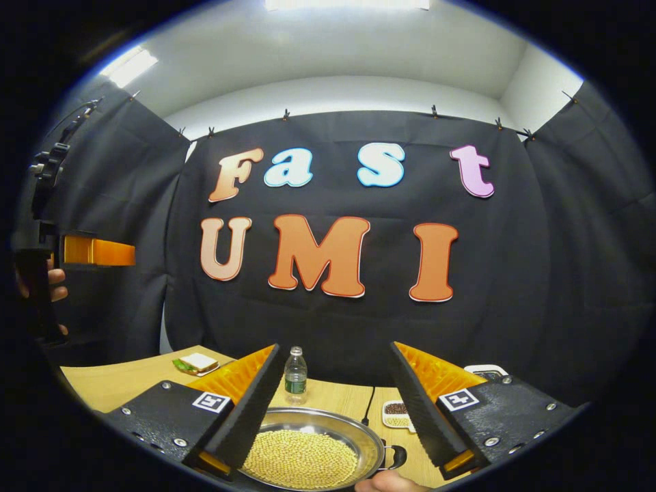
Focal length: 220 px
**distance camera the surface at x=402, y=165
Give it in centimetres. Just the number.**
73.6

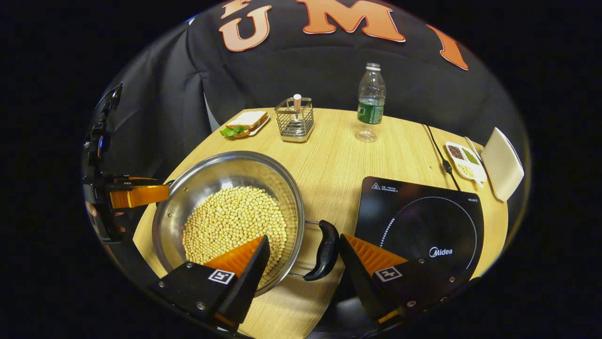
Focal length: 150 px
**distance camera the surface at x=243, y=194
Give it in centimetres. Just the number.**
26.2

